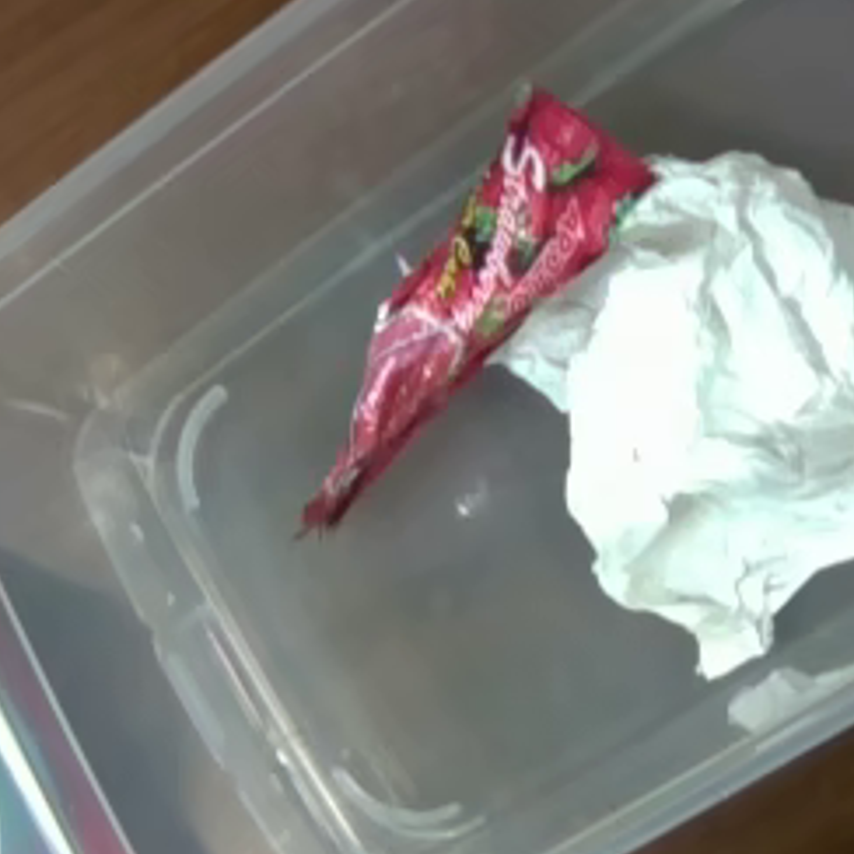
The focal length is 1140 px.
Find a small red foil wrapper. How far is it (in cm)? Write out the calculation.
Pixel: (530, 232)
Endpoints: (318, 526), (597, 127)
Size in pixels = √((597 - 318)² + (526 - 127)²) = 487 px
Real size ≈ 13.3 cm
Depth = focal length × real size / size in pixels = 1140 × 13.3 / 487 = 31.1 cm
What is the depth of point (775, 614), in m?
0.306
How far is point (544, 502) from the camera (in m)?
0.325
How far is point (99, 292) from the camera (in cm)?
29.0
